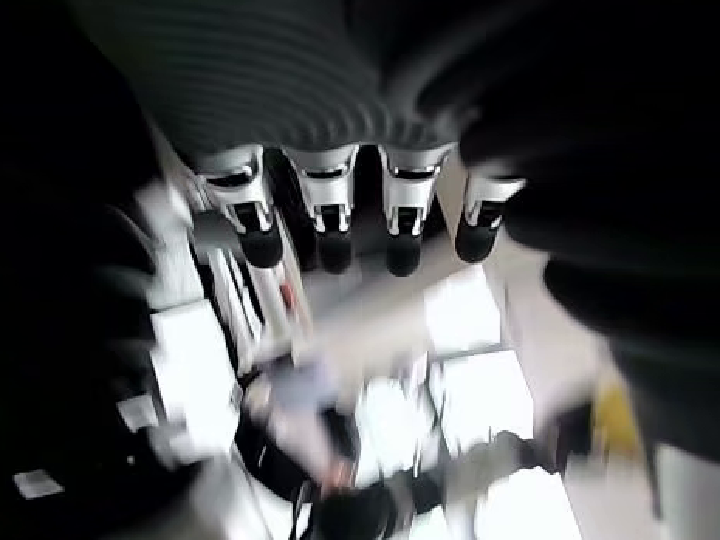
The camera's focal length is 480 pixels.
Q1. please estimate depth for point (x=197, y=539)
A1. 0.227 meters.

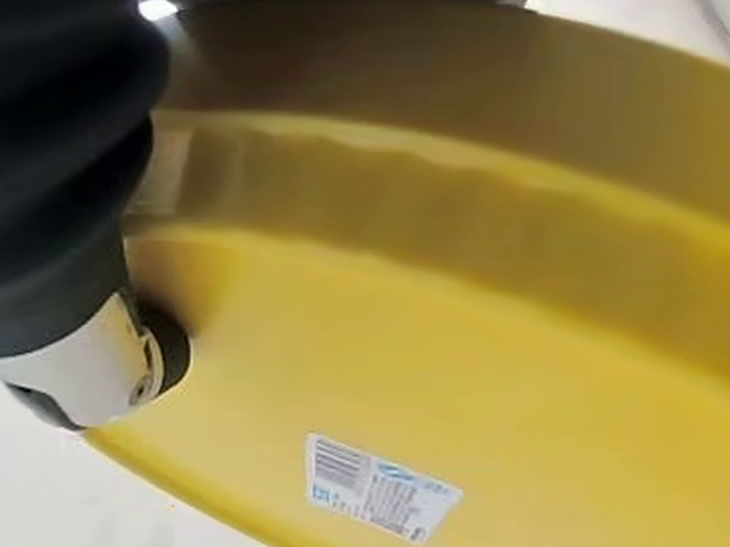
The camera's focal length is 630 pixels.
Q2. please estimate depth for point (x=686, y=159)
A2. 0.072 meters.

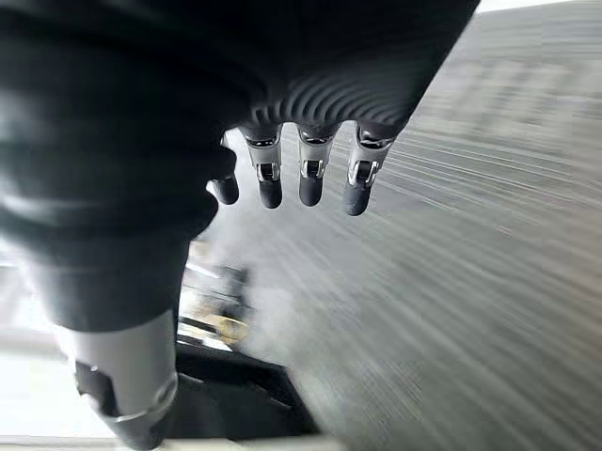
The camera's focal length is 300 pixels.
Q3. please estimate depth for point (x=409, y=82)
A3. 0.077 meters.

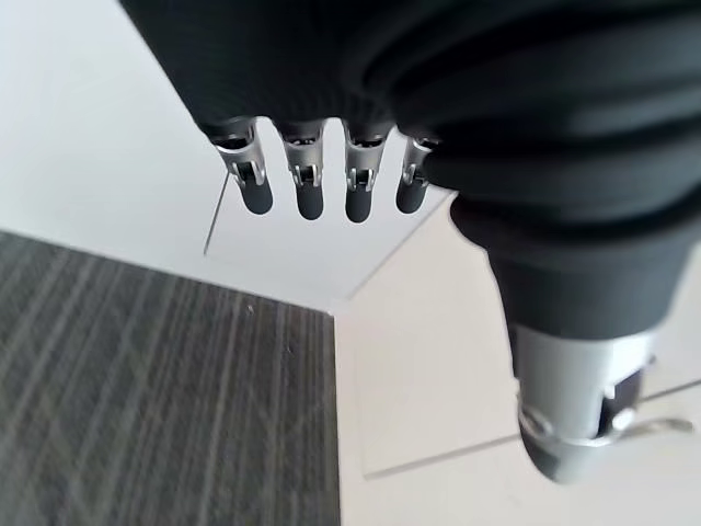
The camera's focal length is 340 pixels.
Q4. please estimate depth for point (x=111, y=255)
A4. 0.686 meters.

